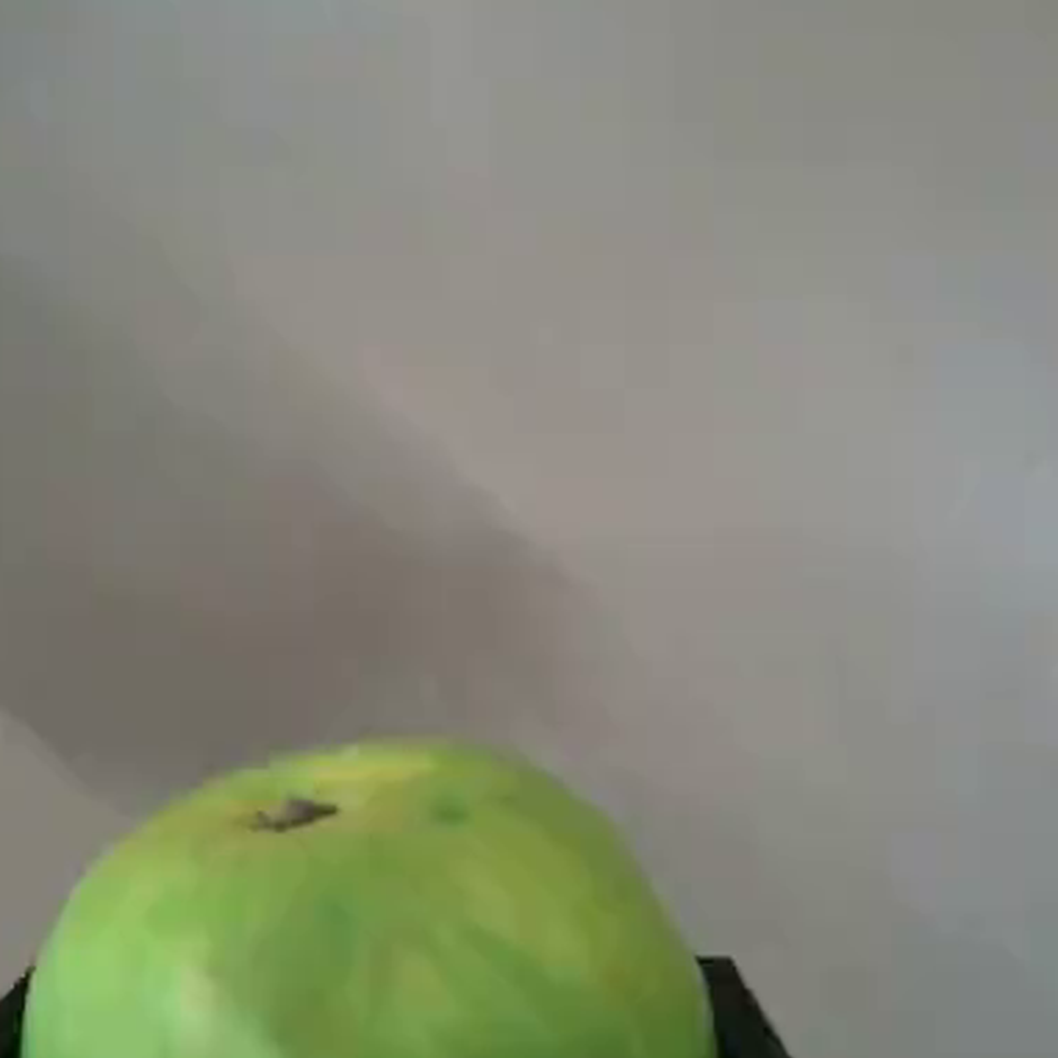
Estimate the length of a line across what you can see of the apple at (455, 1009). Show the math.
Real size ≈ 7.4 cm
Endpoints: (29, 1009), (706, 1009)
Size in the image = 706 − 29 = 677 px
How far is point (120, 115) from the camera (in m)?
0.20
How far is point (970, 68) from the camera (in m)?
0.18
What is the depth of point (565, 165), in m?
0.20
